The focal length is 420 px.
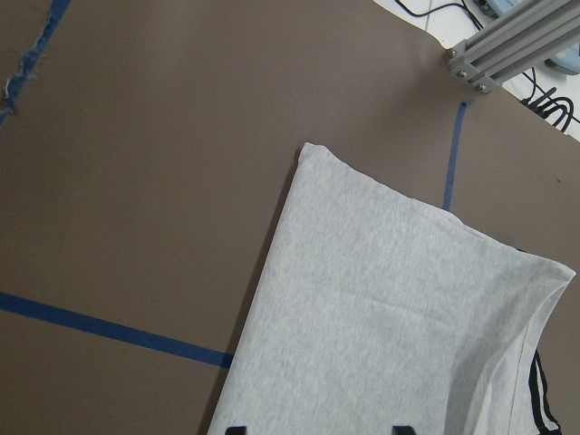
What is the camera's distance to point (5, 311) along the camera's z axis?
0.863ft

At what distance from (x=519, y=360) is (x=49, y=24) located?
53.9 centimetres

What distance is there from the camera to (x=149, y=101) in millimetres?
331

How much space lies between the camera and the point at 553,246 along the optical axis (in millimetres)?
525

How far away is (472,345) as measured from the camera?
0.429m

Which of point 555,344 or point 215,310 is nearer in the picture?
point 215,310

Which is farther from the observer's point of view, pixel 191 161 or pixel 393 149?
pixel 393 149

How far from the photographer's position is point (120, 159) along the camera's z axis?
313 millimetres

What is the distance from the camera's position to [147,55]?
33.8cm

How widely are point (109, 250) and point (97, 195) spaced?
0.041 m

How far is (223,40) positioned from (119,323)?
251 millimetres

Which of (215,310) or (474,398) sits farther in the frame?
(474,398)

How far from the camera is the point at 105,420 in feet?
0.903

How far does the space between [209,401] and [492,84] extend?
1.504 ft

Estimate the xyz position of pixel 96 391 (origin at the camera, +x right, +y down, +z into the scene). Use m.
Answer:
(-0.127, 0.112, 0.276)

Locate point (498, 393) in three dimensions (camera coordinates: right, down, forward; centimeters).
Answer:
(21.5, 17.9, 43.2)

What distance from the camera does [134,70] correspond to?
1.085 ft

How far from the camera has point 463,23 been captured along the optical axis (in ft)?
2.323

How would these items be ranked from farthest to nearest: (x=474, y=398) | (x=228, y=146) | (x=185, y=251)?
1. (x=474, y=398)
2. (x=228, y=146)
3. (x=185, y=251)

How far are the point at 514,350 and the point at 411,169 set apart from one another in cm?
22.6

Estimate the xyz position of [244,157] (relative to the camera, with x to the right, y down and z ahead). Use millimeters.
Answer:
(-39, -53, 358)

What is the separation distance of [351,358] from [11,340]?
253mm

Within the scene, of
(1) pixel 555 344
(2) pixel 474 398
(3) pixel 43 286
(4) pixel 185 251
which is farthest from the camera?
(1) pixel 555 344
